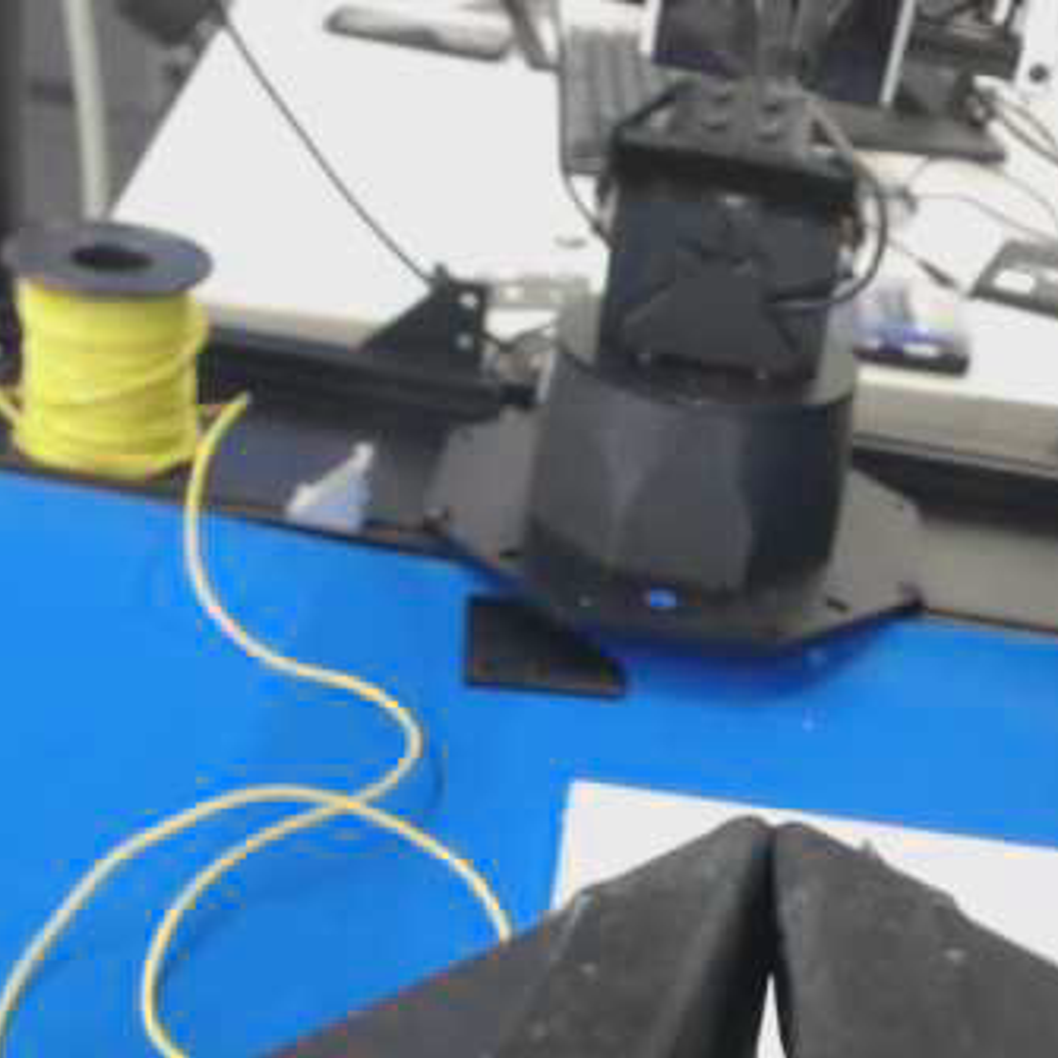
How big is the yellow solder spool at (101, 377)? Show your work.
Real size ~ 10.3 cm
Endpoints: (93, 476), (115, 224)
Size in pixels = sqrt((115 - 93)**2 + (476 - 224)**2) = 253 px
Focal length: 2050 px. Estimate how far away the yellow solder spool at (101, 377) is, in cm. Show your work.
Depth = focal length * real size / size in pixels = 2050 * 10.3 / 253 = 83.5 cm
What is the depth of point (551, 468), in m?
0.76
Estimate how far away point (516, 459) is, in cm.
83.5
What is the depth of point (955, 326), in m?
1.17
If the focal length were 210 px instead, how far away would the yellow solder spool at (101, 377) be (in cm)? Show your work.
Depth = focal length * real size / size in pixels = 210 * 10.3 / 253 = 8.5 cm
